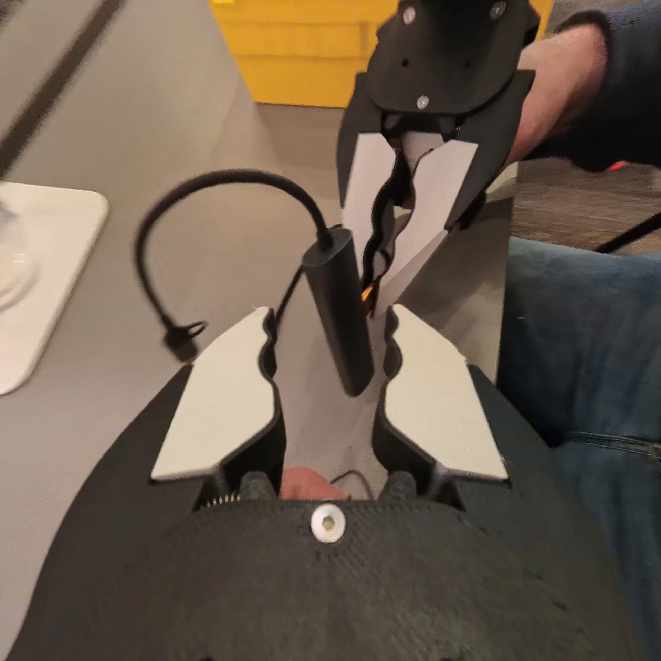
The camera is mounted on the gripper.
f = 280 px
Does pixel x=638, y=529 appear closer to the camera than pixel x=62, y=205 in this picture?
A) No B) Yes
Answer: B) Yes
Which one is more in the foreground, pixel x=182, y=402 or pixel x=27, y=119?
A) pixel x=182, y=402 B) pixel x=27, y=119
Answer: A) pixel x=182, y=402
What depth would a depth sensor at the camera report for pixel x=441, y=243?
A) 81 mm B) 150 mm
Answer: B) 150 mm
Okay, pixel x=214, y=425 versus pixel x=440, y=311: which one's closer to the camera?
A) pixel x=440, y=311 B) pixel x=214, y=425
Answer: B) pixel x=214, y=425
